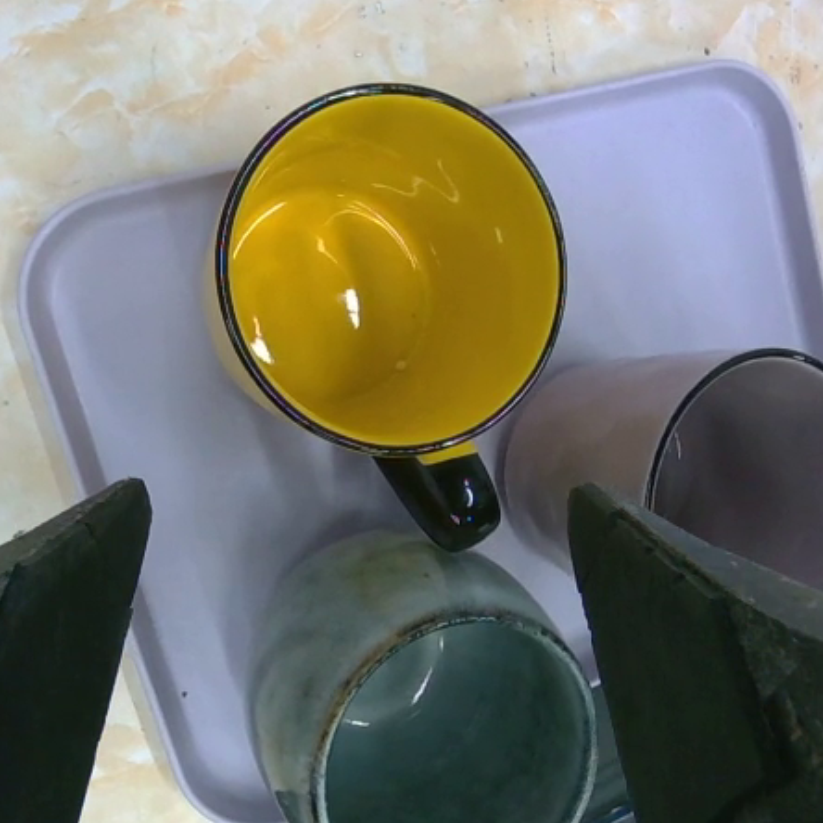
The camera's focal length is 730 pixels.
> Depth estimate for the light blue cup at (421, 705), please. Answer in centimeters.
about 25.4 centimeters
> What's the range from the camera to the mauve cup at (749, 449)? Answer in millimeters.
about 247 millimeters
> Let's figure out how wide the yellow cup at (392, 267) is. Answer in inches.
about 3.4 inches
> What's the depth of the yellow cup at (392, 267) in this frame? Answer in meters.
about 0.251 meters
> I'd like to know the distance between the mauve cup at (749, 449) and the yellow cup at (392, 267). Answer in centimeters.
about 13.8 centimeters
